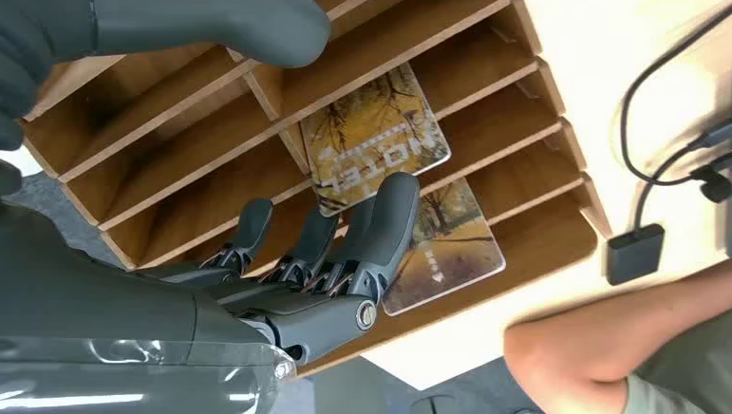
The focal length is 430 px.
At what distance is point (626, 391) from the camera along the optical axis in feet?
1.217

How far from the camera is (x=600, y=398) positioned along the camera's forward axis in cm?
37.0

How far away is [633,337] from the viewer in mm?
373

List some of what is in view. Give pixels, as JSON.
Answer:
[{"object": "card", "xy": [374, 140]}, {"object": "wooden rack", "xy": [498, 29]}]

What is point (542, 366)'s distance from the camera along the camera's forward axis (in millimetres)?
380

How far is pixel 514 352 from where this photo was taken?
39.6 centimetres

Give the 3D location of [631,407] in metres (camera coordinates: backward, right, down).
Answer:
(-0.367, 0.231, 0.175)

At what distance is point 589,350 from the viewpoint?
0.373 metres

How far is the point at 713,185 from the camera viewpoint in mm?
283

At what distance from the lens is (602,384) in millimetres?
375
